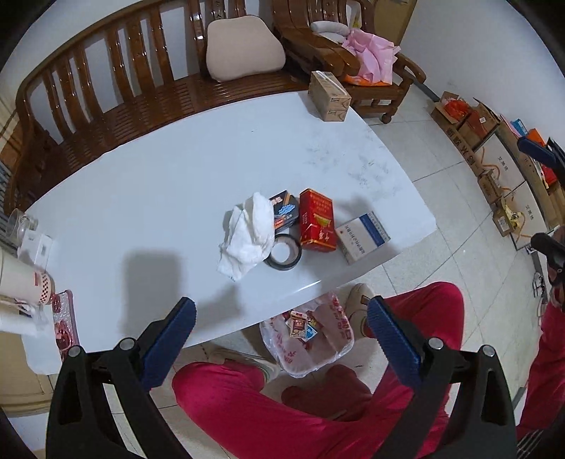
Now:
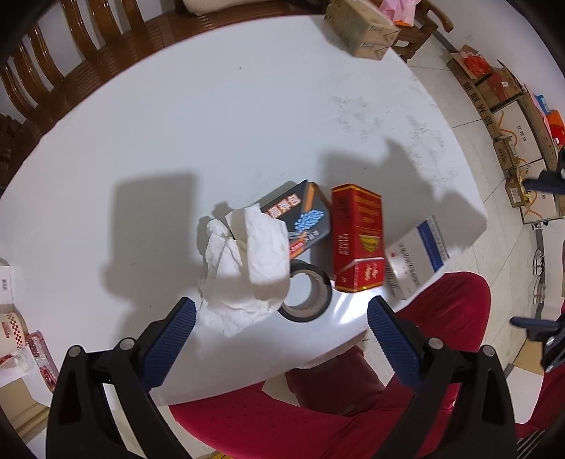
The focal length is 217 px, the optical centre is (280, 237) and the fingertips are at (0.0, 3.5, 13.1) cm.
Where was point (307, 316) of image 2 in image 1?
[286, 264]
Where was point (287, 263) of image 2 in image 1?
[272, 222]
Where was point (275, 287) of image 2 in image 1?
[266, 236]
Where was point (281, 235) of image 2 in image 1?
[269, 207]
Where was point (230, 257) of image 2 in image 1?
[243, 219]
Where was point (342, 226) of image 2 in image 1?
[304, 209]
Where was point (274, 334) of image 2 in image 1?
[265, 281]
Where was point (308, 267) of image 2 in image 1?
[287, 236]
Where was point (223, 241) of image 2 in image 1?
[240, 211]
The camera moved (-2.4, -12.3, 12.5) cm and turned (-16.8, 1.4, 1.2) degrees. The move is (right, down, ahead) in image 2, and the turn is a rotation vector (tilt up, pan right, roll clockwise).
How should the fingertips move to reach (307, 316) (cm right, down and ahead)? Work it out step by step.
Match in image 1: (286, 264)
Lens distortion: small
With the camera's turn undone = (286, 264) rotated by (16.8, -1.4, -1.2) degrees = (281, 200)
Parallax in y = 200 − 316 = -116 px
Pixels from centre = 200 − 237 = -37 px
Depth = (focal length × move down − pixels from centre × move ahead) / parallax = (217 × (-12.3) − (-37) × 12.5) / (-116) = (-2669.1 − (-462.5)) / (-116) = -2206.6 / (-116) = 19.0 cm
Right of the camera ≈ 2.5 cm
Down from the camera ≈ 7.4 cm
Offset = (right, down, depth) − fingertips = (2.5, 7.4, 19.0) − (0.0, 3.5, 13.1) = (2.5, 3.9, 5.9) cm
Between the fingers? no
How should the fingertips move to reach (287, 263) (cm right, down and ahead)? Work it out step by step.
Match in image 1: (272, 222)
Lens distortion: small
With the camera's turn undone = (272, 222) rotated by (16.8, -1.4, -1.2) degrees = (265, 155)
Parallax in y = 155 − 263 = -108 px
Pixels from centre = 155 − 237 = -82 px
Depth = (focal length × move down − pixels from centre × move ahead) / parallax = (217 × (-12.3) − (-82) × 12.5) / (-108) = (-2669.1 − (-1025)) / (-108) = -1644.1 / (-108) = 15.2 cm
Right of the camera = (x − centre x) × depth / focal length = (287 − 280) × 15.2 / 217 = 0.5 cm
Down from the camera = (y − centre y) × depth / focal length = (263 − 237) × 15.2 / 217 = 1.8 cm
Offset = (right, down, depth) − fingertips = (0.5, 1.8, 15.2) − (0.0, 3.5, 13.1) = (0.5, -1.7, 2.1) cm
Between the fingers? no
